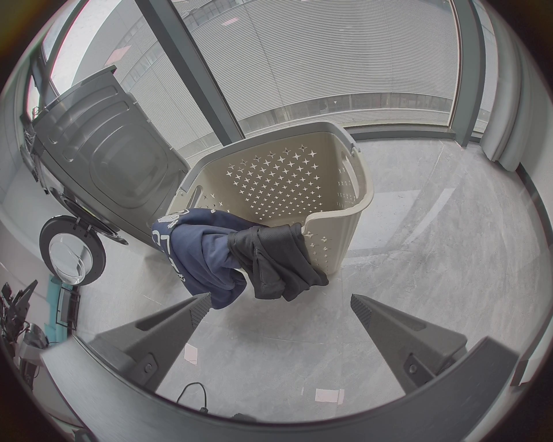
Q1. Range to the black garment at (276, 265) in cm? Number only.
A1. 22.4

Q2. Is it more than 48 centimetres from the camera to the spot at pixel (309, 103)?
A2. Yes.

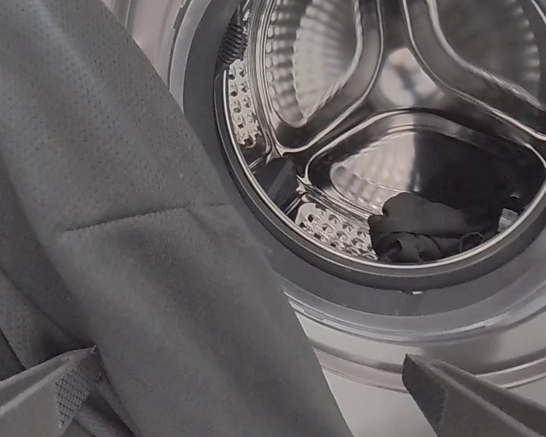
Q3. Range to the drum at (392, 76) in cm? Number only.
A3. 41.7

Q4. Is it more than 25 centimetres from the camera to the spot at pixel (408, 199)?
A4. Yes.

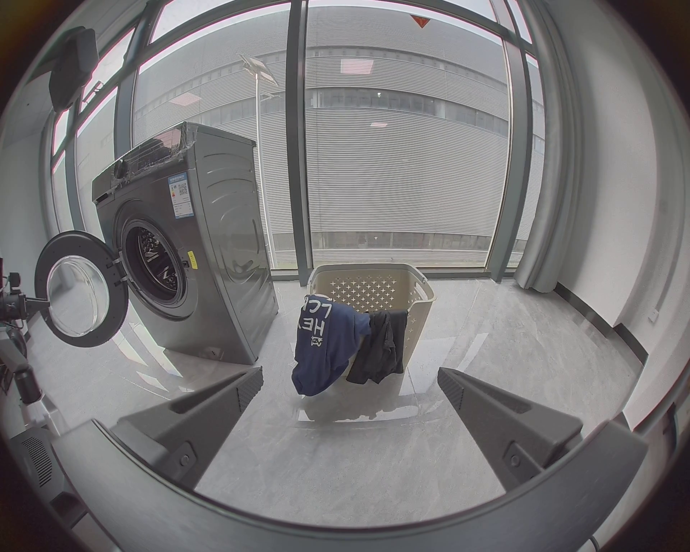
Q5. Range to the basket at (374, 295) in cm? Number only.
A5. 76.3

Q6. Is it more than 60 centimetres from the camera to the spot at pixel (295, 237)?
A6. Yes.

